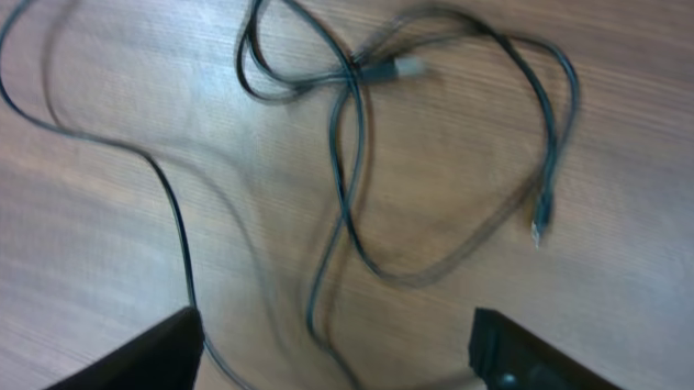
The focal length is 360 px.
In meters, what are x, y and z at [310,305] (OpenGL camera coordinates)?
(-0.023, -0.068, -0.219)

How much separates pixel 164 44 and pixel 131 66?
0.087 ft

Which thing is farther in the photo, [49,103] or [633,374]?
[49,103]

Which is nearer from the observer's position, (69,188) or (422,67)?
(422,67)

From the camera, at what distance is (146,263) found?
23.6cm

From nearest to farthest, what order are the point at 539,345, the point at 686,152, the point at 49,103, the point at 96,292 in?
1. the point at 539,345
2. the point at 686,152
3. the point at 49,103
4. the point at 96,292

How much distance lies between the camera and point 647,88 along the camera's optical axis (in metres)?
0.167

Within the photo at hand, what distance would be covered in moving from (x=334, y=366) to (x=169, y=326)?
169mm

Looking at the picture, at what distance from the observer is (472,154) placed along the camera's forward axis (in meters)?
0.186

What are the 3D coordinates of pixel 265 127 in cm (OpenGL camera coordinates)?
(-4.7, 3.8, -20.4)

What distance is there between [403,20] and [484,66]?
4.7 cm

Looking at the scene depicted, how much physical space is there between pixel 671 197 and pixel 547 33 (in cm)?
10.0

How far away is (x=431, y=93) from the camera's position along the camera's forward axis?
185mm

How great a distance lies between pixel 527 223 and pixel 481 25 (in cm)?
10.3

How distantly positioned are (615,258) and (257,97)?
20.9 centimetres

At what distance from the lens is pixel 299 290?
8.61 inches

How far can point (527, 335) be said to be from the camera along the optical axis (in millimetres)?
76

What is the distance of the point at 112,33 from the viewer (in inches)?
8.33

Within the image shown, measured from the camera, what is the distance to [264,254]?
21.9 cm

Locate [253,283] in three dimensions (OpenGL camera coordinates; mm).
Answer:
(-59, -56, -224)

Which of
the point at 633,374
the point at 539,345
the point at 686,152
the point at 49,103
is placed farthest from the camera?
the point at 49,103

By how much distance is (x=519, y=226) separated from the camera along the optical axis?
189 mm
